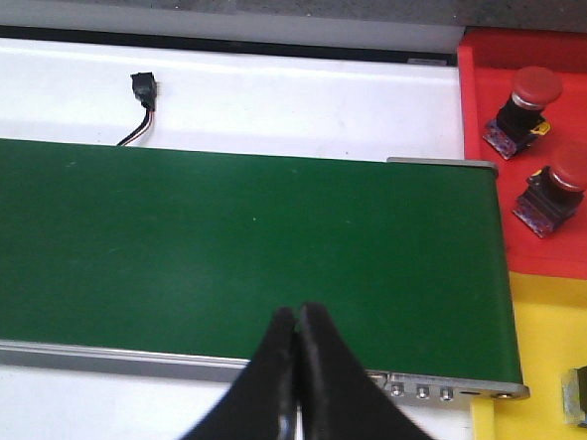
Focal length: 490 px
In this picture, how far from the camera is the spot at (79,220)? No need to be exact. Answer in a sentence.
Answer: The distance between the lens and the spot at (79,220) is 33 centimeters.
Using depth, how far is the yellow tray seen at (548,342) from the red tray seen at (524,193)? No need to be exact. Answer in a sentence.
Answer: In the real scene, the yellow tray seen at (548,342) and the red tray seen at (524,193) are separated by 11 centimeters, point to point.
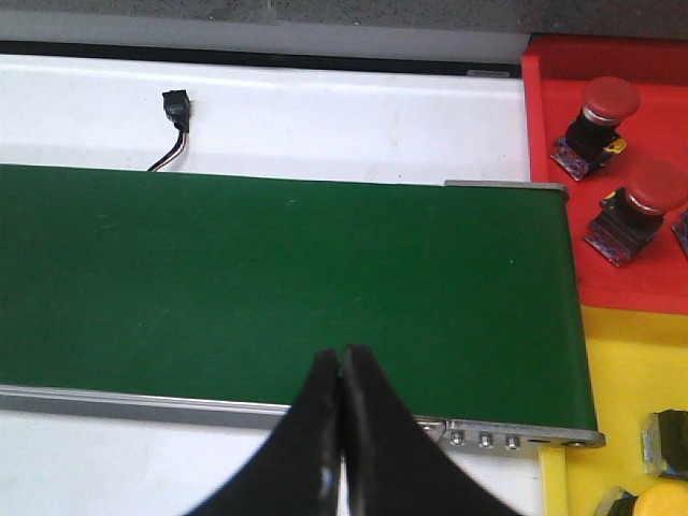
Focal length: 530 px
In this picture, how far from the camera is the yellow tray seen at (624,387)? No need to be exact. Answer in a sentence.
Answer: The distance between the lens and the yellow tray seen at (624,387) is 34 centimeters.
Using depth, how far is the belt seen at (269,280) from the red tray seen at (602,161)? No need to be exact. Answer in a sentence.
Answer: In the real scene, the belt seen at (269,280) and the red tray seen at (602,161) are separated by 27 centimeters, point to point.
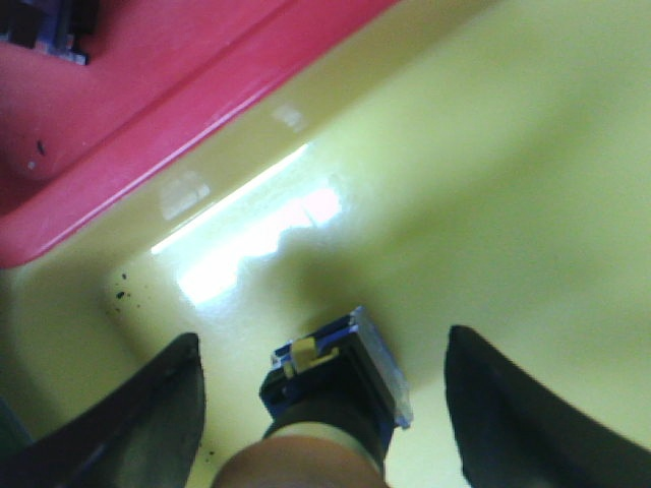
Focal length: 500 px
In this picture, how far from the camera is the spot at (105,133)? No need to be exact. Answer in a sentence.
Answer: The distance between the lens and the spot at (105,133) is 16 centimeters.
Using depth, how far is the yellow button seen at (304,353) from the red tray seen at (154,92)? No need to be exact. Answer in a sentence.
Answer: In the real scene, the yellow button seen at (304,353) and the red tray seen at (154,92) are separated by 9 centimeters, point to point.
